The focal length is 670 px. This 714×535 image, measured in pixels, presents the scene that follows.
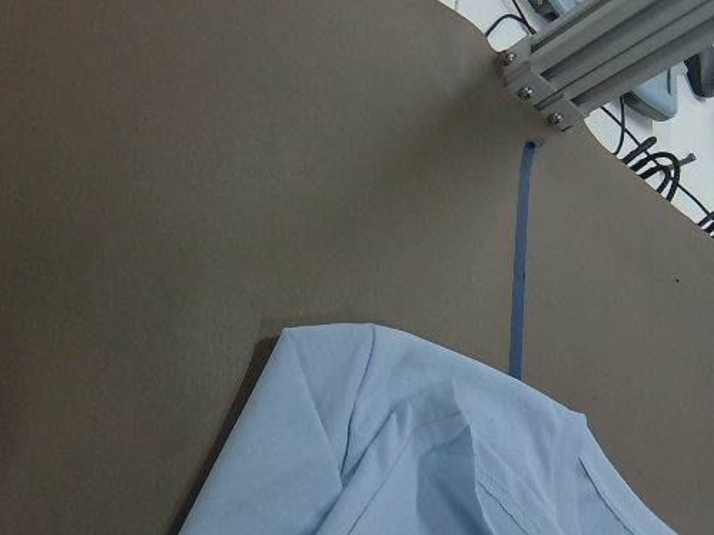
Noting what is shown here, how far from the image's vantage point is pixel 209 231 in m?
0.276

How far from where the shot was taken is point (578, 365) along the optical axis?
40.3cm

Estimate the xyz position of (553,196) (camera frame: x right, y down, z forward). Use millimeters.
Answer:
(133, -48, 448)

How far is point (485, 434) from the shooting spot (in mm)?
334

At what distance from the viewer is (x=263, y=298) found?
0.281m

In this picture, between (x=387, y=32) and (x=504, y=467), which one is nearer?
(x=504, y=467)

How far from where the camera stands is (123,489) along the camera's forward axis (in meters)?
0.223

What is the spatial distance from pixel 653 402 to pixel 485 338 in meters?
0.164

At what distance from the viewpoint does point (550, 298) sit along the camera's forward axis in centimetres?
40.7

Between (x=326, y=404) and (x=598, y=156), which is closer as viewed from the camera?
(x=326, y=404)

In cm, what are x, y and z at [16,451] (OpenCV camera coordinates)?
(-10.4, 5.6, 20.8)

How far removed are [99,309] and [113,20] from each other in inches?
4.92

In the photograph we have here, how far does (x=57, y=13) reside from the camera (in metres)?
0.265

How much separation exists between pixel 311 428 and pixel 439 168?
177 millimetres

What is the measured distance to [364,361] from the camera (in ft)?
0.988

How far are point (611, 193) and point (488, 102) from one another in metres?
0.137

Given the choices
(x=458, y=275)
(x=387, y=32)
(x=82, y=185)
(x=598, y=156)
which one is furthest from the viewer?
(x=598, y=156)

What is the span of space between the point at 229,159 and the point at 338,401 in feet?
0.377

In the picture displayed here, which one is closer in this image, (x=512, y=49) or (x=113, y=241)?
(x=113, y=241)

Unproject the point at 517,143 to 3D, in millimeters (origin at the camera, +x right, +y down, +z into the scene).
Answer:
(107, -82, 439)

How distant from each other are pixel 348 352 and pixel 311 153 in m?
0.099

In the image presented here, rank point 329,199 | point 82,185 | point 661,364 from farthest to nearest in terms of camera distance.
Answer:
point 661,364, point 329,199, point 82,185

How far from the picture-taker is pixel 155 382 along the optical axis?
242 mm
